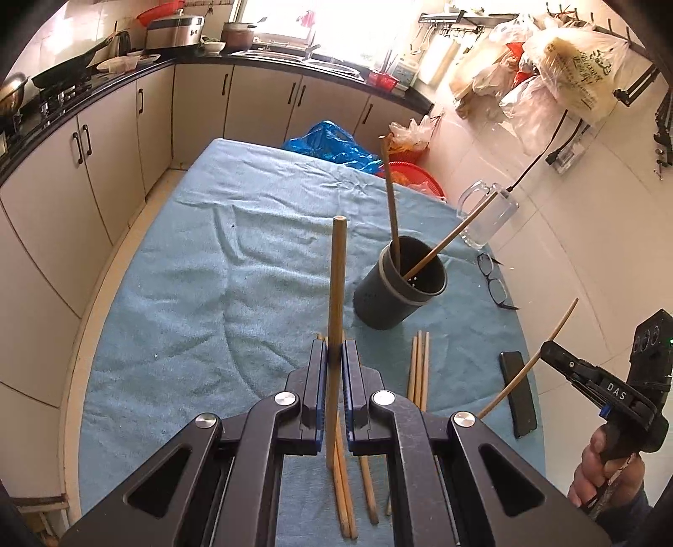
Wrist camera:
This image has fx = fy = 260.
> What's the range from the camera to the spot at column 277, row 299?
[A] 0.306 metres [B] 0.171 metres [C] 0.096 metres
A
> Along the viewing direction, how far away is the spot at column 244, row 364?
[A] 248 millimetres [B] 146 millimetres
A
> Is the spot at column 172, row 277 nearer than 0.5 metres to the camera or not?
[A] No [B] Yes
B
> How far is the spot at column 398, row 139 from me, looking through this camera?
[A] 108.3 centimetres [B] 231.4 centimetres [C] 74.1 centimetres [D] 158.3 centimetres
A
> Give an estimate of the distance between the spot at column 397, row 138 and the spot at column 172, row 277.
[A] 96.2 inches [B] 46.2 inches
B
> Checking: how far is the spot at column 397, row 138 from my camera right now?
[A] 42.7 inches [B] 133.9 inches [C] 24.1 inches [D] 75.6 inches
A
